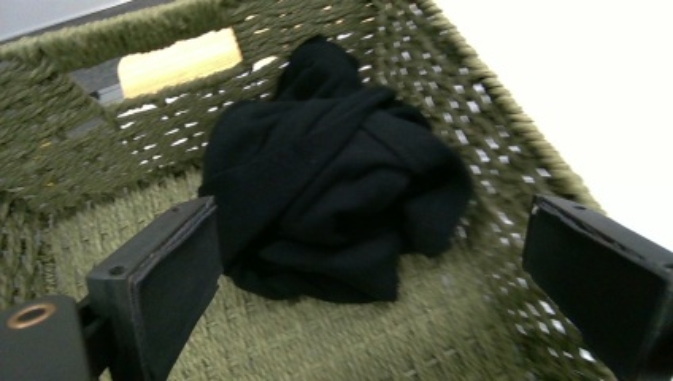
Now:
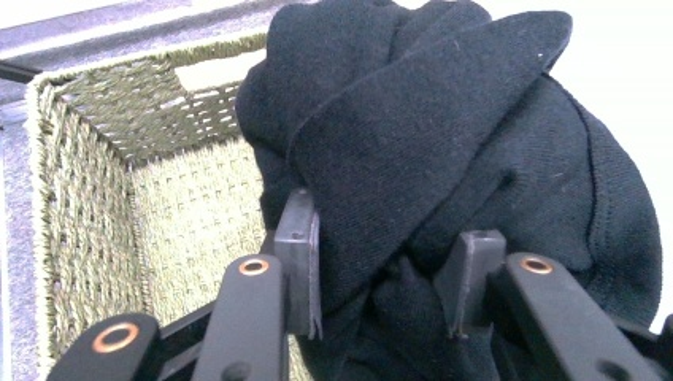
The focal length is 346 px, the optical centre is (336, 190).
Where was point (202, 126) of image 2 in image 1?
[145, 155]
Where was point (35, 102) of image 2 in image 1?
out of view
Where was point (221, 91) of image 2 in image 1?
[160, 104]
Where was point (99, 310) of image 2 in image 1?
out of view
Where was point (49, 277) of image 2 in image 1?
out of view
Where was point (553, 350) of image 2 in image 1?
on the gripper
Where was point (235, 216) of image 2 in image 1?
hidden
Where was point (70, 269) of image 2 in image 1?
out of view
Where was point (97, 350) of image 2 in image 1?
on the gripper
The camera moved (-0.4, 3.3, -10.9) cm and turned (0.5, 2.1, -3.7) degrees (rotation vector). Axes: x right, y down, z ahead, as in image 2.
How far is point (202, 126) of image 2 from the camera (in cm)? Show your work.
In image 1: (145, 155)
Lens distortion: small
Corrected for the turn = (145, 155) rotated by (-0.5, -2.1, 3.7) degrees = (131, 144)
Shift in x = 131 − 202 = -71 px
Pixels from centre = 131 − 336 = -205 px
Depth = (focal length × move right − pixels from centre × move ahead) ÷ shift = (346 × (-0.4) − (-205) × (-10.9)) ÷ (-71) = (-138.4 − 2234.5) ÷ (-71) = -2372.9 ÷ (-71) = 33.4 cm
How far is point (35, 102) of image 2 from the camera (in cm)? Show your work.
In image 1: out of view, so can't triangulate
Depth ≈ 22.2 cm
